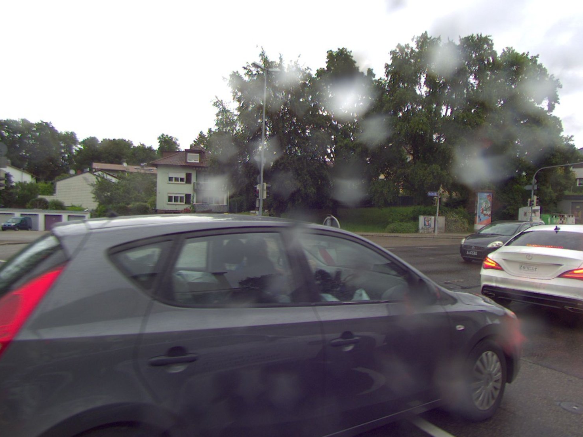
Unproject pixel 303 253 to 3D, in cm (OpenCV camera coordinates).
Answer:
(12, 33, 381)

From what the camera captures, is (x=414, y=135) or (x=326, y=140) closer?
(x=414, y=135)

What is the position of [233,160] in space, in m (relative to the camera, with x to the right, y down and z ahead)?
(-5.27, -4.96, 34.82)

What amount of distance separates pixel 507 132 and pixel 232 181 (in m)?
27.1

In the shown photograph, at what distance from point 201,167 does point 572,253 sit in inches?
2031

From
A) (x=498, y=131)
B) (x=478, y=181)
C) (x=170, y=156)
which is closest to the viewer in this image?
(x=478, y=181)

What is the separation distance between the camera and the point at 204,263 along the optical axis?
3397mm

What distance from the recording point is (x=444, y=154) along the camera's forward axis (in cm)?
3257

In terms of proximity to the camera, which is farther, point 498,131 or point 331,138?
point 331,138

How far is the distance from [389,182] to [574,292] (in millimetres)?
28717

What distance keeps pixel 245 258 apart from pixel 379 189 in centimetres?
3184

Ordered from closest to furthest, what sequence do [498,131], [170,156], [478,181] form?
1. [478,181]
2. [498,131]
3. [170,156]

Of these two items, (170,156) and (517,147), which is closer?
(517,147)

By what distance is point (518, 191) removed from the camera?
45.2 metres

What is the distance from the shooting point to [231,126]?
33281 mm

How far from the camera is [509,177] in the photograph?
3885 centimetres

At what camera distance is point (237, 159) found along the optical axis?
35.0 metres

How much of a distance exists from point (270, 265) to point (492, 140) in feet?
123

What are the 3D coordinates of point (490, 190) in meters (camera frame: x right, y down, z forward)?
(17.56, -2.37, 34.74)

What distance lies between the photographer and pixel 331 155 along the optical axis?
1818 inches

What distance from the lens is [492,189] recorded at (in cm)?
3847

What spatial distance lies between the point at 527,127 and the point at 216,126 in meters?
29.2

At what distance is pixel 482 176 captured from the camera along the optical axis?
32.1m
